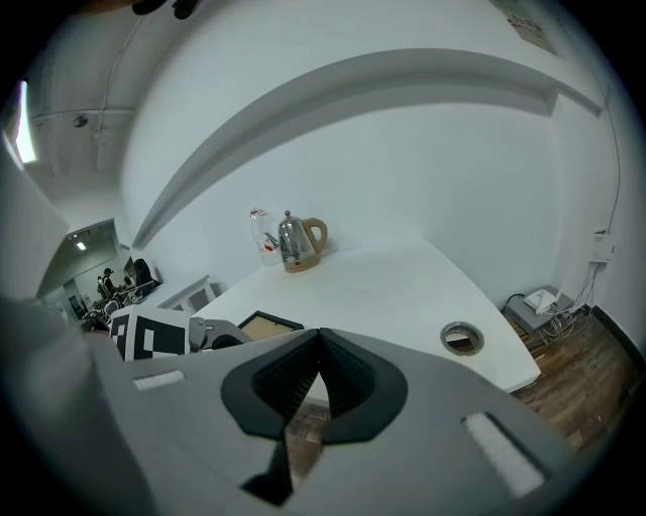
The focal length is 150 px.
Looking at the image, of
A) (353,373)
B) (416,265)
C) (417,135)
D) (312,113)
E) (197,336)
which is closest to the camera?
(353,373)

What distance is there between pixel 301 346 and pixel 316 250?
1.805ft

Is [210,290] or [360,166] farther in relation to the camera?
[210,290]

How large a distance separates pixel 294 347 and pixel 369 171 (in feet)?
2.115

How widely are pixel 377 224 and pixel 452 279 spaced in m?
0.387

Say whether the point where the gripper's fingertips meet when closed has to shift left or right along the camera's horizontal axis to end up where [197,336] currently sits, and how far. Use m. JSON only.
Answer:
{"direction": "left", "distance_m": 0.150}

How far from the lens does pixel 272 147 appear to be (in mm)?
619

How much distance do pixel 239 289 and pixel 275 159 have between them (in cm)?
60.8

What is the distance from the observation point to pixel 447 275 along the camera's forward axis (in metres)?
0.306

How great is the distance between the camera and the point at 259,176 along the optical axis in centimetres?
69.1

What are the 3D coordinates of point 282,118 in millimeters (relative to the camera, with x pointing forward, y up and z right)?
(554, 636, -192)

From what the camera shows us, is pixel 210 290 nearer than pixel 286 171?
No

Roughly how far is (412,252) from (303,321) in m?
0.416

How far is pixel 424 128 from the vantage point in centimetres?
42.3

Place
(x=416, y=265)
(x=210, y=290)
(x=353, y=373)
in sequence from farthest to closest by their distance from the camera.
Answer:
(x=210, y=290) → (x=416, y=265) → (x=353, y=373)

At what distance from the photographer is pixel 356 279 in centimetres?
42.1

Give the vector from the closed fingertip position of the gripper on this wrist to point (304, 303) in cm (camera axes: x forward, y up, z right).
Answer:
(27.3, -7.1, -4.2)

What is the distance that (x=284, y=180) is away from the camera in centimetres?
66.5

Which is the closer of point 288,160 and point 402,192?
point 402,192

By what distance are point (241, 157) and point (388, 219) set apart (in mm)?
801

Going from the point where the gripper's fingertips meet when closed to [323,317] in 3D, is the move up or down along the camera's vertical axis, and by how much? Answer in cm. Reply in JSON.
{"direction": "down", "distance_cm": 8.0}

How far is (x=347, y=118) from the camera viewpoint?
492mm

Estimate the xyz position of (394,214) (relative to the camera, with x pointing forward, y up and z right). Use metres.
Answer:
(0.583, 0.170, 0.289)

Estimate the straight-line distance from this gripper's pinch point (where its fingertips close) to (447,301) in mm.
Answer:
278

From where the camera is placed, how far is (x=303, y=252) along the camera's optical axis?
23.23 inches

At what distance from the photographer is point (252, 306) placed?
42.0 centimetres

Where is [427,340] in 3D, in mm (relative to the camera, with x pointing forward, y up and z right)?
(187, -128, 157)
